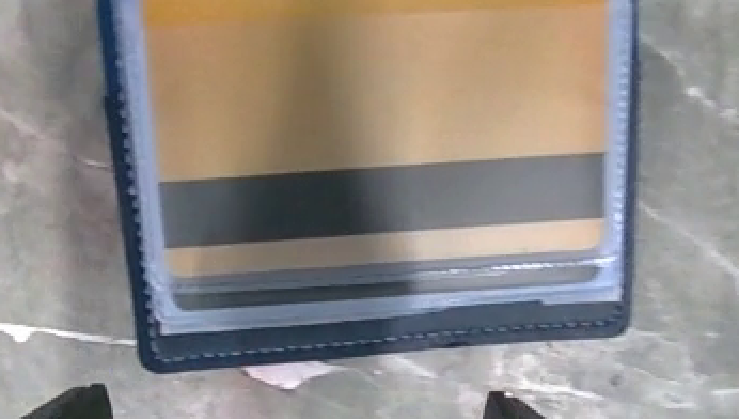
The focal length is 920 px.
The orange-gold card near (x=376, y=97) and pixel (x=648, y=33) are fifty-eight millimetres apart.
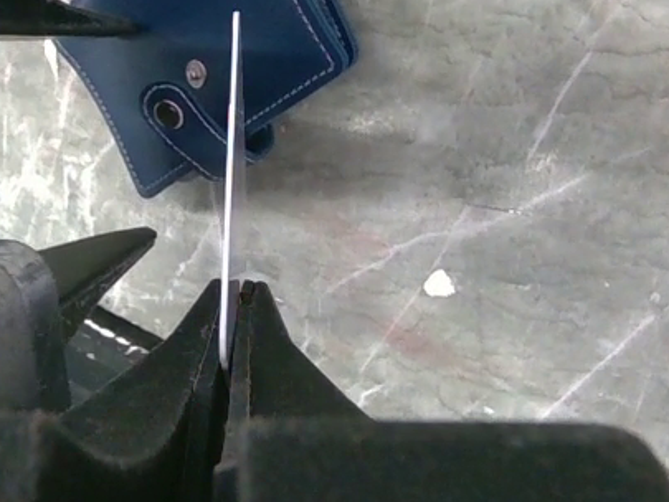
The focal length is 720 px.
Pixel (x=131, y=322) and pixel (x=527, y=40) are two hundred ten millimetres apart.
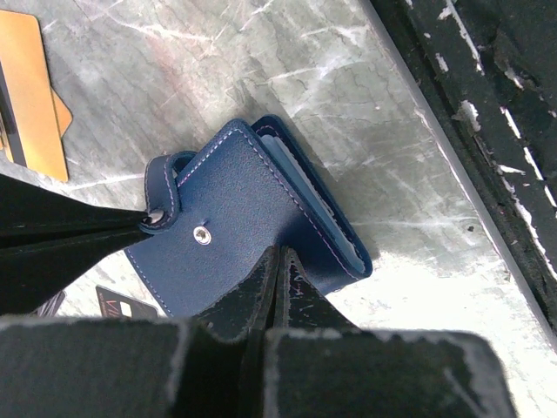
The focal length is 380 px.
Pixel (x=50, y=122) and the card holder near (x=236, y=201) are one hundred thirty-one millimetres apart.
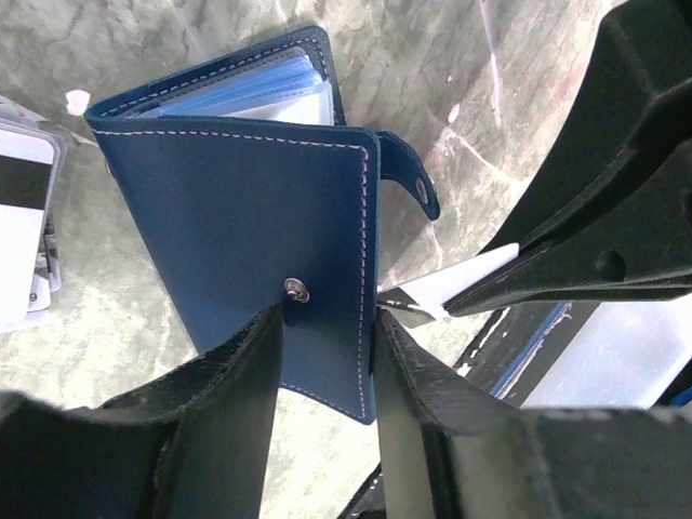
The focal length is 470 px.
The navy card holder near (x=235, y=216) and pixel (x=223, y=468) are sixty-eight millimetres apart.
